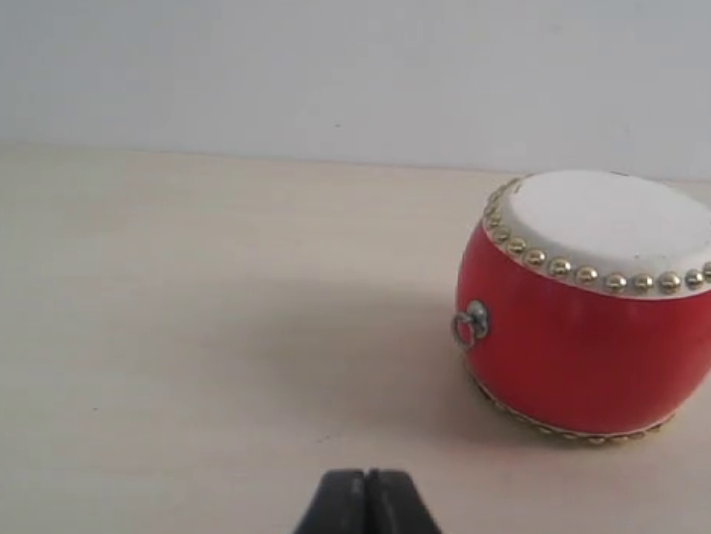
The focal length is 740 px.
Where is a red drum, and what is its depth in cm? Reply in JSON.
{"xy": [596, 290], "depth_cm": 33.3}
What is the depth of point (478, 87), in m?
0.650
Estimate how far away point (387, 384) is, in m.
0.426
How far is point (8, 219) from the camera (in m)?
0.568
